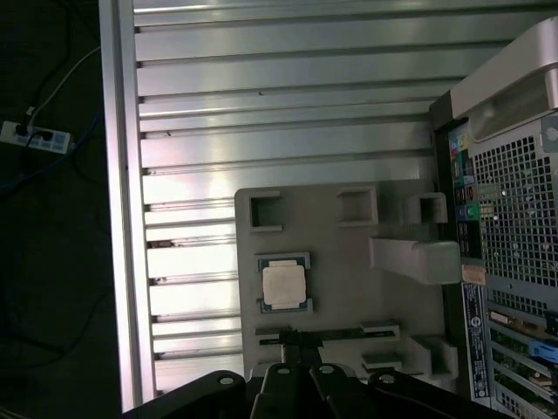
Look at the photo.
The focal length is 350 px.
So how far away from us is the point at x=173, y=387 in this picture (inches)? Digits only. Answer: 14.3
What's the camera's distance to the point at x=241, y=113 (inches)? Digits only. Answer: 14.8
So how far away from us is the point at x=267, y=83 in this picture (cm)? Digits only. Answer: 37.7
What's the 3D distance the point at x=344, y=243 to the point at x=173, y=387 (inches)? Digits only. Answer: 9.3
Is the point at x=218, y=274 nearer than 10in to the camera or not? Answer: no
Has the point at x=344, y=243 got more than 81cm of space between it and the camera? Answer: no
